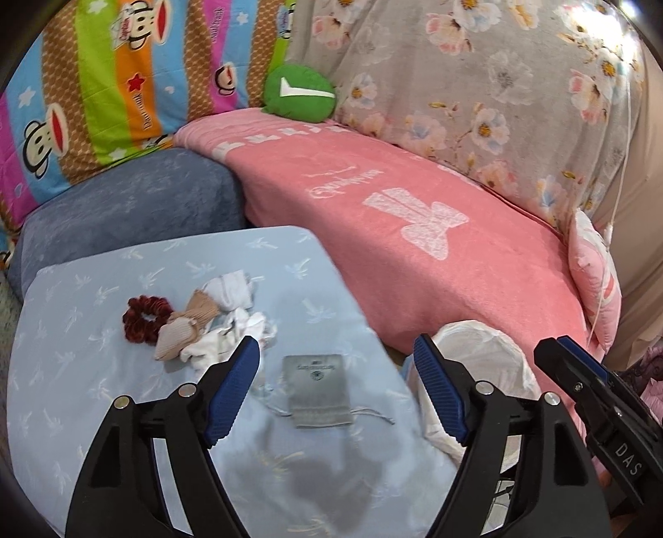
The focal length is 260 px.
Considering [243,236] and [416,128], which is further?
[416,128]

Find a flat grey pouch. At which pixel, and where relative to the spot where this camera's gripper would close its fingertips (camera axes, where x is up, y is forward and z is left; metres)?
[318, 391], offset (-0.108, 0.147, 0.022)

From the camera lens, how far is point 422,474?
217mm

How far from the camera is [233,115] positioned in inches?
33.77

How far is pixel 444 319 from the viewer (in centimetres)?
44.9

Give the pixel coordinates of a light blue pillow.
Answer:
[104, 373]

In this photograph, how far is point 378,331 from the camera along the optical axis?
545mm

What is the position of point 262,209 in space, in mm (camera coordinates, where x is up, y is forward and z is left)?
(165, 647, 199)

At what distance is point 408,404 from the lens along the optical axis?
287 millimetres

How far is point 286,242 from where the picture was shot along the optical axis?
0.466 meters

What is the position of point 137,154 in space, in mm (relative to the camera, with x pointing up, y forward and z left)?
(429, 646, 734)

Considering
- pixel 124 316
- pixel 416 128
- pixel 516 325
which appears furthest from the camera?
pixel 416 128

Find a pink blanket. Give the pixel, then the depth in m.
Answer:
(414,232), 0.497 m

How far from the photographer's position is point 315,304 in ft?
1.238

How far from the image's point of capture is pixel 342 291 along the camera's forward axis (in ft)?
1.340

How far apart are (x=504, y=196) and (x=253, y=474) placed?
1112mm

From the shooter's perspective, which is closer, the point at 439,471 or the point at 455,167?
the point at 439,471

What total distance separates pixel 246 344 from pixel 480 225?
2.231 feet

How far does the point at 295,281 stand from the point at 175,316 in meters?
0.193

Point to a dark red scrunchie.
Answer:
[145, 319]

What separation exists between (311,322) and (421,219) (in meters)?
0.354
